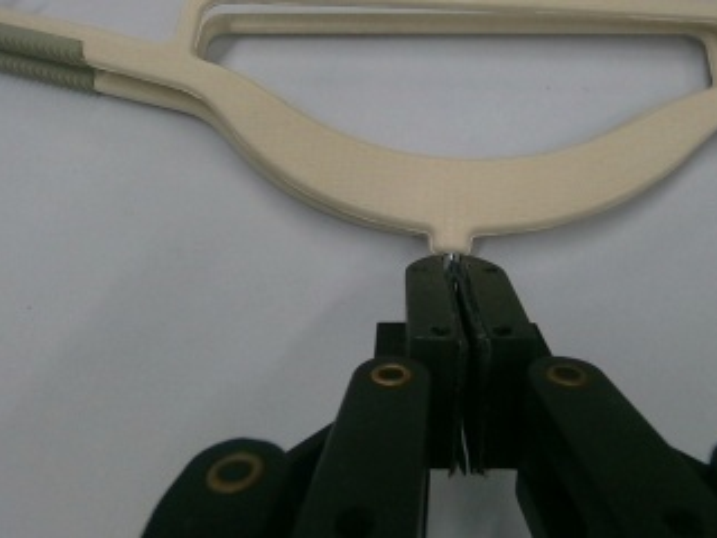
(1) Is the spot at pixel (119, 45) farther from the camera than the spot at pixel (675, 180), or is it the other way around? Format: JSON
Solution: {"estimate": "spot at pixel (119, 45)"}
(2) Can you measure the spot at pixel (95, 512) to the spot at pixel (680, 70) in cm? Format: JSON
Solution: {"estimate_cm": 17.9}
(3) hey which is further back, the spot at pixel (16, 54) or the spot at pixel (680, 70)
Format: JSON
Solution: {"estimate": "spot at pixel (16, 54)"}
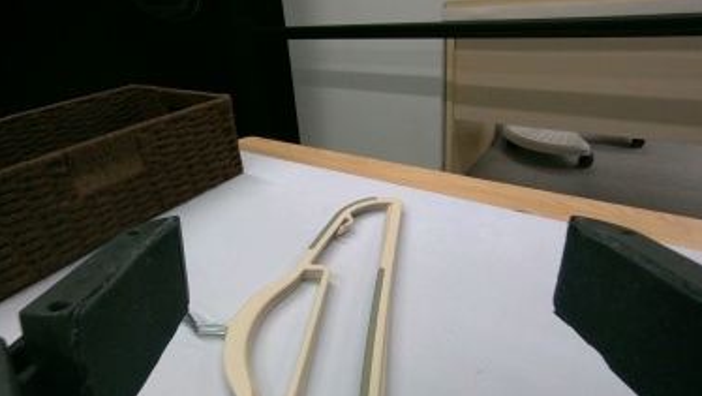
(4) Is the spot at pixel (425, 149) farther from the camera than the spot at pixel (316, 34), or is it the other way around? Format: JSON
Solution: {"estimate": "spot at pixel (425, 149)"}
(5) Can you measure the spot at pixel (201, 184) to the spot at pixel (605, 344) in cm? Format: JSON
Solution: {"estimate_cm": 54.2}
(6) hey which is further back, the spot at pixel (616, 64) or the spot at pixel (605, 344)
Format: JSON
Solution: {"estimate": "spot at pixel (616, 64)"}
